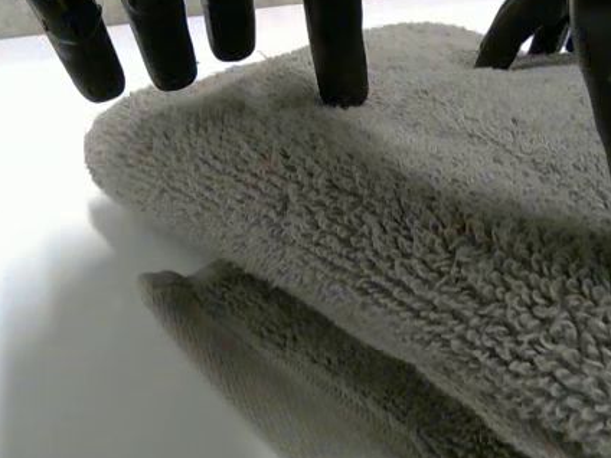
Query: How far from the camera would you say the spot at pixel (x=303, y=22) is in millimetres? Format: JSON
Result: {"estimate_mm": 652}
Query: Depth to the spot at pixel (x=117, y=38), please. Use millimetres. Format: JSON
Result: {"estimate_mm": 598}
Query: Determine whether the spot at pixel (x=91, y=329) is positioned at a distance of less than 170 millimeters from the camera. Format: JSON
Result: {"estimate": false}
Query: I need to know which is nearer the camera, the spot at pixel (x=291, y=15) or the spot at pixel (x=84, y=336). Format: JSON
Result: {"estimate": "spot at pixel (x=84, y=336)"}
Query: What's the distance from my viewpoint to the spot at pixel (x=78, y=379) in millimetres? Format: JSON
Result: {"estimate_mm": 218}
